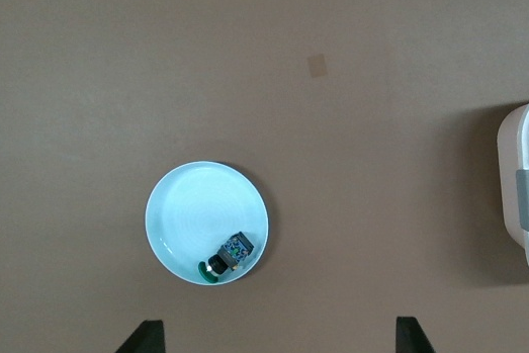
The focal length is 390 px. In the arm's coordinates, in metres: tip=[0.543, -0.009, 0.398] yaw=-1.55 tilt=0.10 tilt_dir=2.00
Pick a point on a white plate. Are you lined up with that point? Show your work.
White plate: at (204, 202)
Spot straight below the gripper: (327, 183)
Error right in the image ≈ -0.185 m
Error up in the image ≈ -0.027 m
Image right, in the arm's axes = (cos(yaw), sin(yaw)) = (cos(-1.55), sin(-1.55)) = (0.021, -1.000)
Image up, in the arm's axes = (-sin(yaw), cos(yaw)) = (1.000, 0.021)
Move = error right * image right + error up * image up = -0.185 * (0.021, -1.000) + (-0.027) * (1.000, 0.021) = (-0.031, 0.184) m
Target = tip + move = (0.543, -0.009) + (-0.031, 0.184) = (0.512, 0.175) m
Length of the move = sqrt((-0.031)^2 + 0.184^2) = 0.187 m
Lined up (within 0.02 m)? 0.187 >= 0.02, so no
